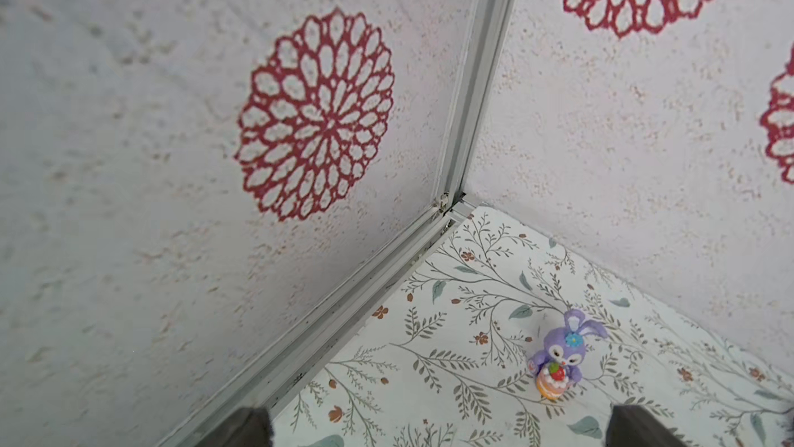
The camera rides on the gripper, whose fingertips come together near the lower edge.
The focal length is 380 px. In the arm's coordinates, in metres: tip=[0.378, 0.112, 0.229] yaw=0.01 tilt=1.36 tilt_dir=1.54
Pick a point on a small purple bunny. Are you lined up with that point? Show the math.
Small purple bunny: at (557, 356)
Spot straight below the gripper: below the image
Gap right in the image ≈ 0.131 m
Gap up in the image ≈ 0.139 m
Image right, in the arm's axes = (cos(yaw), sin(yaw)) = (cos(0.01), sin(0.01)) = (1.000, 0.010)
Image up, in the arm's axes = (-sin(yaw), cos(yaw)) = (-0.010, 1.000)
Move = gap right × image right + gap up × image up = 0.131 × (1.000, 0.010) + 0.139 × (-0.010, 1.000) = (0.130, 0.140) m
Goal = tip + move = (0.378, 0.112) + (0.130, 0.140) = (0.508, 0.252) m
Distance to move = √(0.130² + 0.140²) = 0.191 m
Lined up (within 0.02 m)? 0.191 ≥ 0.02, so no
